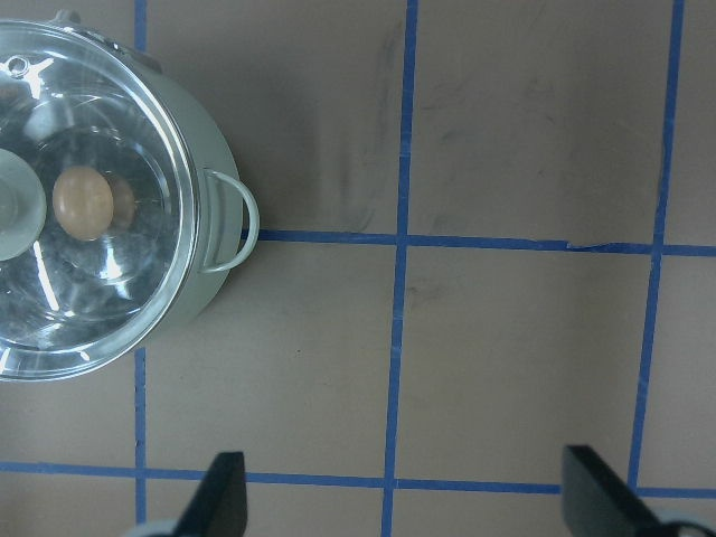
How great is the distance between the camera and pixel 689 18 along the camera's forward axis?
45.2 cm

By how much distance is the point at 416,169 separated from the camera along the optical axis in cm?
46.9

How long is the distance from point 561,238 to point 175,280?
335 mm

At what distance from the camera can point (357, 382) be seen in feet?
1.62

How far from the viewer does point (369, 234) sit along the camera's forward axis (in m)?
0.48

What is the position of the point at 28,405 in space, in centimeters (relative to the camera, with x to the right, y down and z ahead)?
(-32.6, 13.6, 49.8)

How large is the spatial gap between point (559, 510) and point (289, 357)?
0.999 ft

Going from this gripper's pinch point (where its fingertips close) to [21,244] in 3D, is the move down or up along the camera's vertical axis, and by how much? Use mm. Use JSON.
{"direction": "up", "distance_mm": 73}

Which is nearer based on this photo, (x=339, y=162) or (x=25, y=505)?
(x=339, y=162)

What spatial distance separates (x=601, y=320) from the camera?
1.585 feet

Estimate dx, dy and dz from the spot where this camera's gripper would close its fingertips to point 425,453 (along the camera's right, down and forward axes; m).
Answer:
(0.048, 0.122, 0.340)

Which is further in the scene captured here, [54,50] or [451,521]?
[451,521]

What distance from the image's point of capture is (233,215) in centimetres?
40.2

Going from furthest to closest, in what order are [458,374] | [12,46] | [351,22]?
[458,374] > [351,22] > [12,46]

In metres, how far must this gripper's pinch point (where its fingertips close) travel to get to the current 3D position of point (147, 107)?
0.29

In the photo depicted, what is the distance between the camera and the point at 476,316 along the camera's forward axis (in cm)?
48.4

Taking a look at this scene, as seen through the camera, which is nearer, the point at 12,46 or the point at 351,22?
the point at 12,46

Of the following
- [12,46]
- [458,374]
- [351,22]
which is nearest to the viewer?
[12,46]

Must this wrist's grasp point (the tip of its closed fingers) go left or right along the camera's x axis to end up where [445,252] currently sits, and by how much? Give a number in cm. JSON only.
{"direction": "right", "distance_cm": 6.4}

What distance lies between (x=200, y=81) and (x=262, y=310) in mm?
215

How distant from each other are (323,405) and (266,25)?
0.35 m

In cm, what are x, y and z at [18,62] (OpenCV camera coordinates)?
(-23.9, -14.0, 35.4)

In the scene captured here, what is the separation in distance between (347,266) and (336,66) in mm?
180

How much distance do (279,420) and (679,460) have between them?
389 millimetres

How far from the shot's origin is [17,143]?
408mm

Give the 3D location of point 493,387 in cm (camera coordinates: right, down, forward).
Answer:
(12.3, 11.6, 49.2)

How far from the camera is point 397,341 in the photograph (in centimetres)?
48.8
